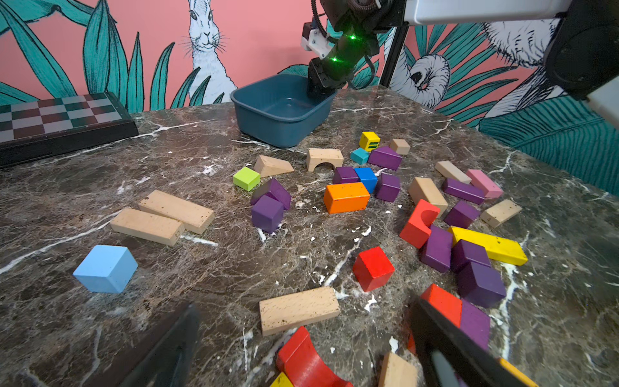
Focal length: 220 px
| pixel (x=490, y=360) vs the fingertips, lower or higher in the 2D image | lower |
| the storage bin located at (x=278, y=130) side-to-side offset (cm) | left: 5 |
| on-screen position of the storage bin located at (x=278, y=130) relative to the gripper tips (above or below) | above |
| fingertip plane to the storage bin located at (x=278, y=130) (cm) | 33 |
